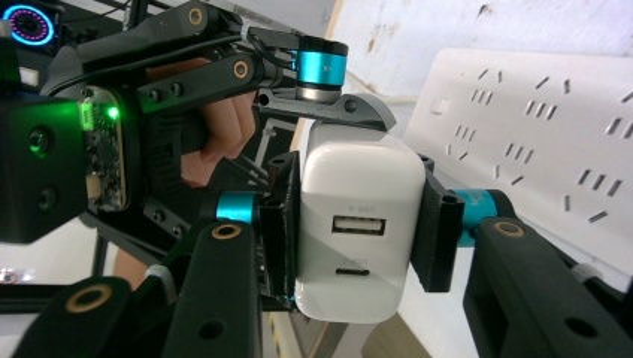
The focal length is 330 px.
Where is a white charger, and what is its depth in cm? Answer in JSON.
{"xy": [363, 178], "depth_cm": 8.1}
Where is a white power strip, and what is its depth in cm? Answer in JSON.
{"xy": [521, 123], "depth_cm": 18.4}
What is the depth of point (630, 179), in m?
0.136
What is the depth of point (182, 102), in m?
0.111
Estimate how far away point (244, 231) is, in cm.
7.3
